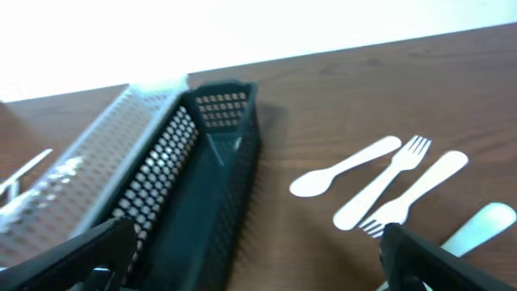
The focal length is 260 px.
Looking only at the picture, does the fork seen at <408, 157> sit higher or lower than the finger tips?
higher
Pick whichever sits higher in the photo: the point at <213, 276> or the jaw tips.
the jaw tips
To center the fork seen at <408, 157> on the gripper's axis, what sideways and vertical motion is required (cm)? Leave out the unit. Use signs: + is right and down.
(18.6, 7.7)
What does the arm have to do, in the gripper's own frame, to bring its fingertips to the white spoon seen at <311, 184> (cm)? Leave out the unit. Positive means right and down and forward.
(6.7, 11.0, 20.5)
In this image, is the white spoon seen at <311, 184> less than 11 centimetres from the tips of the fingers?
no
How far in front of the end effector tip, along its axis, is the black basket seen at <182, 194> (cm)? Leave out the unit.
23.1
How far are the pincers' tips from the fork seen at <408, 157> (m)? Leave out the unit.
0.295
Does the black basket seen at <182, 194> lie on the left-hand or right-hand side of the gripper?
left
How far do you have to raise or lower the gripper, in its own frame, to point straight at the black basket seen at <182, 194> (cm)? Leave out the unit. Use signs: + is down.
14.4
